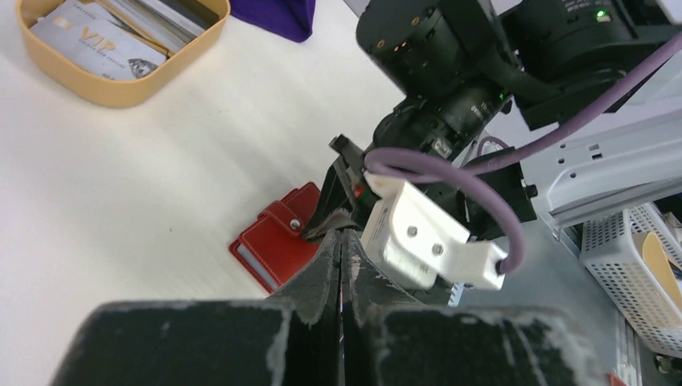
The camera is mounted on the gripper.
How far am I from the tan tray at (107,92), measured at the fingertips (millimeters)?
256 millimetres
